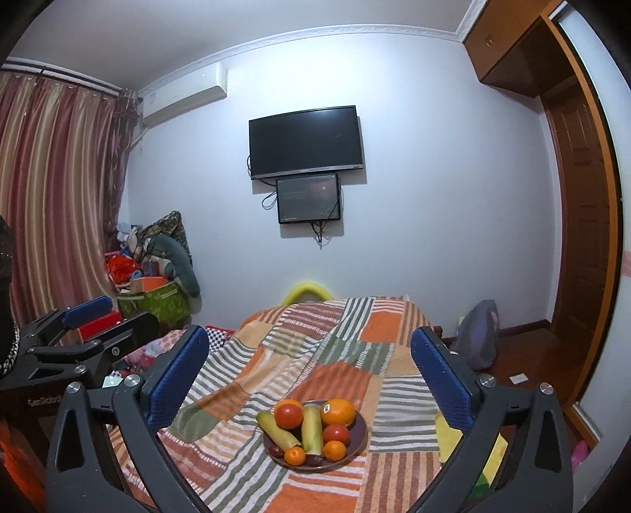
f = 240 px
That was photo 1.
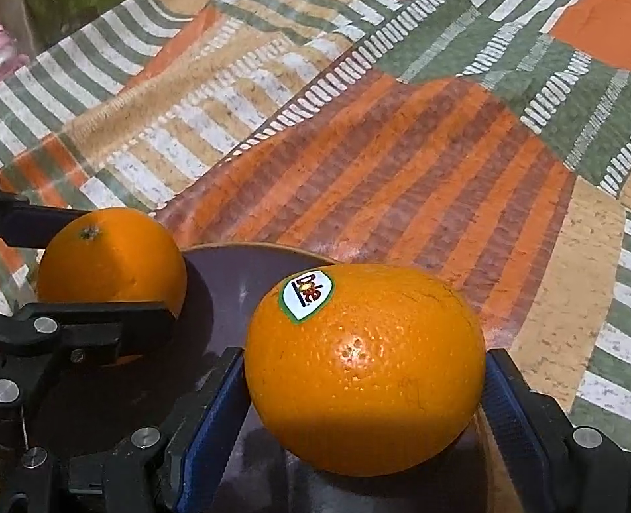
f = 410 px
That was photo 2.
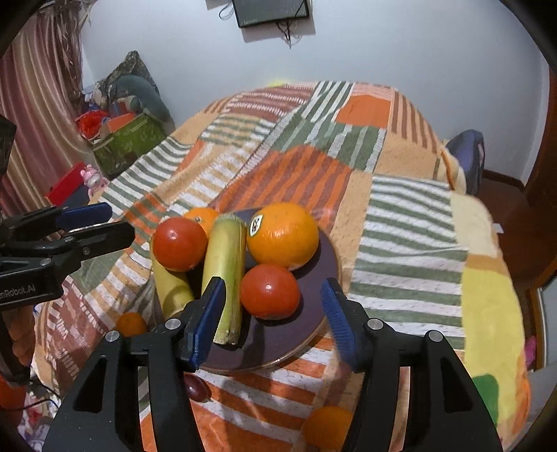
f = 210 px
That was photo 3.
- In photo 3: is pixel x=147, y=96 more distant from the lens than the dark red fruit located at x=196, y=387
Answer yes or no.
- Yes.
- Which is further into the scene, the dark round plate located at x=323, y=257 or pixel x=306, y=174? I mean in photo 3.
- Of the dark round plate located at x=323, y=257 and pixel x=306, y=174, the camera is farther from pixel x=306, y=174.
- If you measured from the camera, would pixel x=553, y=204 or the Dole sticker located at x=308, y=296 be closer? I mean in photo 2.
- Of pixel x=553, y=204 and the Dole sticker located at x=308, y=296, the lower depth value goes to the Dole sticker located at x=308, y=296.
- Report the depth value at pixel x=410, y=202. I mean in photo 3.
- Pixel x=410, y=202 has a depth from the camera of 0.23 metres.
